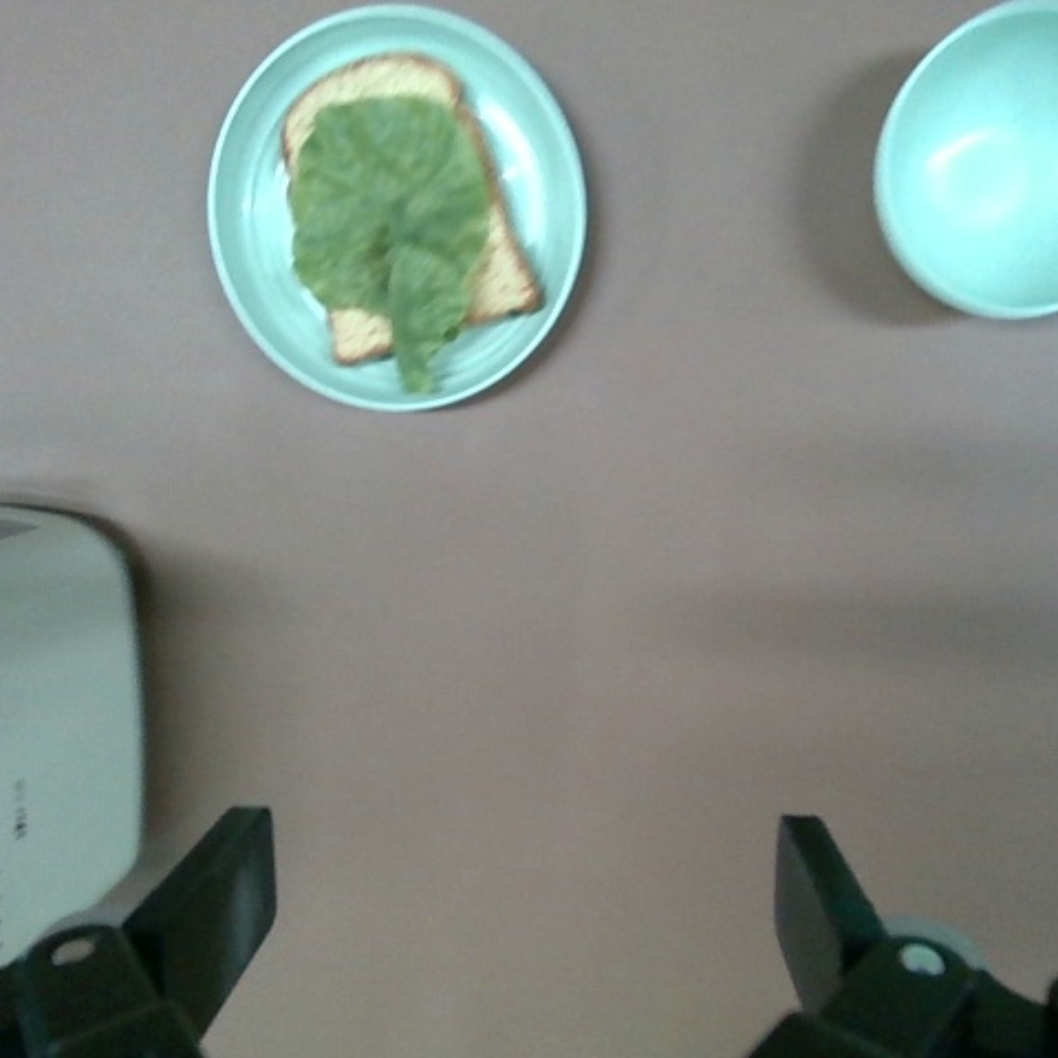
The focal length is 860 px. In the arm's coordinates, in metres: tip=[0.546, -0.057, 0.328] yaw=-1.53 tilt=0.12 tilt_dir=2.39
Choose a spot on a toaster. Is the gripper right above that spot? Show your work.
Toaster: pixel (3, 618)
Going straight down, the gripper lands at: (612, 546)
Error right in the image ≈ -0.289 m
Error up in the image ≈ -0.014 m
Image right, in the arm's axes = (cos(yaw), sin(yaw)) = (cos(-1.53), sin(-1.53)) = (0.041, -0.999)
Image up, in the arm's axes = (-sin(yaw), cos(yaw)) = (0.999, 0.041)
Move = error right × image right + error up × image up = -0.289 × (0.041, -0.999) + (-0.014) × (0.999, 0.041) = (-0.026, 0.288) m
Target = tip + move = (0.546, -0.057) + (-0.026, 0.288) = (0.520, 0.231) m
Distance to move = √((-0.026)² + 0.288²) = 0.289 m
Lined up (within 0.02 m)? 0.289 ≥ 0.02, so no
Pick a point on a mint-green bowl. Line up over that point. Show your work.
Mint-green bowl: pixel (1041, 142)
Going straight down, the gripper lands at: (612, 546)
Error right in the image ≈ 0.215 m
Error up in the image ≈ 0.206 m
Image right, in the arm's axes = (cos(yaw), sin(yaw)) = (cos(-1.53), sin(-1.53)) = (0.041, -0.999)
Image up, in the arm's axes = (-sin(yaw), cos(yaw)) = (0.999, 0.041)
Move = error right × image right + error up × image up = 0.215 × (0.041, -0.999) + 0.206 × (0.999, 0.041) = (0.215, -0.206) m
Target = tip + move = (0.546, -0.057) + (0.215, -0.206) = (0.761, -0.263) m
Distance to move = √(0.215² + (-0.206)²) = 0.298 m
Lined up to begin with (within 0.02 m)? 0.298 ≥ 0.02, so no
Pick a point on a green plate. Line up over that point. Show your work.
Green plate: pixel (512, 100)
Going straight down, the gripper lands at: (612, 546)
Error right in the image ≈ -0.047 m
Error up in the image ≈ 0.235 m
Image right, in the arm's axes = (cos(yaw), sin(yaw)) = (cos(-1.53), sin(-1.53)) = (0.041, -0.999)
Image up, in the arm's axes = (-sin(yaw), cos(yaw)) = (0.999, 0.041)
Move = error right × image right + error up × image up = -0.047 × (0.041, -0.999) + 0.235 × (0.999, 0.041) = (0.233, 0.057) m
Target = tip + move = (0.546, -0.057) + (0.233, 0.057) = (0.779, 0.000) m
Distance to move = √(0.233² + 0.057²) = 0.240 m
Lined up to begin with (within 0.02 m)? 0.240 ≥ 0.02, so no
